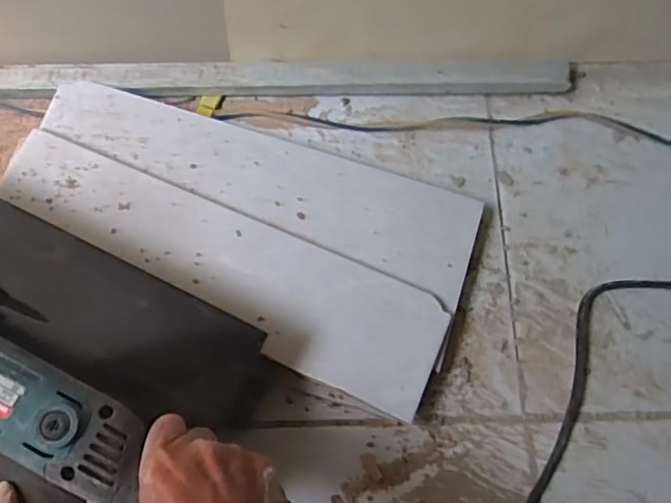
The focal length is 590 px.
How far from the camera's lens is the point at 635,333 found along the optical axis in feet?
1.759

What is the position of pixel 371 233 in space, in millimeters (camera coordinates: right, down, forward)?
(29, -15, 515)

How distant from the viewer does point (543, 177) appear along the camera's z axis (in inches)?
22.53

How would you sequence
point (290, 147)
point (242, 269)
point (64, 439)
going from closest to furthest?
1. point (64, 439)
2. point (242, 269)
3. point (290, 147)

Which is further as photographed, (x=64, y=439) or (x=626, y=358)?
(x=626, y=358)

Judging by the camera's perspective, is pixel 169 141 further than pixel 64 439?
Yes

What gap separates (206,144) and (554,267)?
1.095 ft

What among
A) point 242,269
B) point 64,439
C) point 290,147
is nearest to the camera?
point 64,439

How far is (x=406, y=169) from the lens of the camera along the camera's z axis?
0.564 meters

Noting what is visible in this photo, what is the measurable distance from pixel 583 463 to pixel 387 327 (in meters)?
0.198

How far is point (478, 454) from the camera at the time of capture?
489 mm

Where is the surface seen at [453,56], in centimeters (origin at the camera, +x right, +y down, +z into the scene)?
(10.8, -18.2, 57.8)

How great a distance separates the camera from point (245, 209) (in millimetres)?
509

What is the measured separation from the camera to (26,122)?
55.2 cm

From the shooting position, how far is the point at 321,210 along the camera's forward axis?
51.7 cm

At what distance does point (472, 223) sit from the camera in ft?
1.717

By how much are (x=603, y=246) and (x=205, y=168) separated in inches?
14.43

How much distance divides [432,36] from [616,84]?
7.69 inches

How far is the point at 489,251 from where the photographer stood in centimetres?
54.6

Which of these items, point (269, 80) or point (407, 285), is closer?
point (407, 285)

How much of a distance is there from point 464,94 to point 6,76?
0.439 metres

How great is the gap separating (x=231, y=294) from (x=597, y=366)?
0.317m

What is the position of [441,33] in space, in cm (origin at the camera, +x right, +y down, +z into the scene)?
(9.4, -19.7, 55.8)
